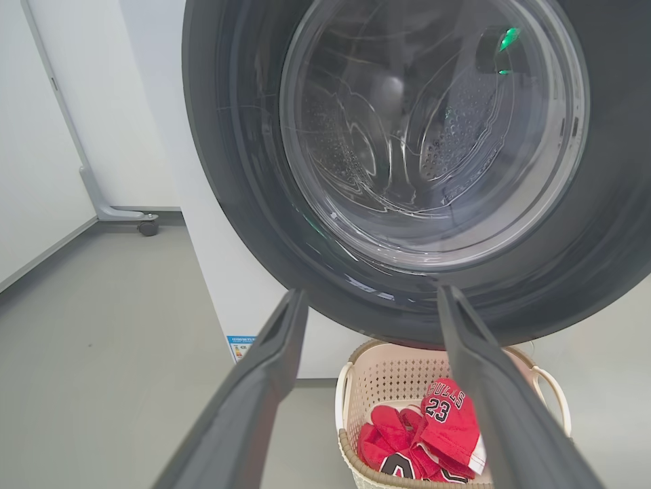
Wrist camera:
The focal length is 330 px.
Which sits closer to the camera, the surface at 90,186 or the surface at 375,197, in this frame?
The surface at 375,197.
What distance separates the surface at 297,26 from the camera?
328 millimetres.
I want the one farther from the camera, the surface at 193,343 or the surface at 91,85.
The surface at 91,85.
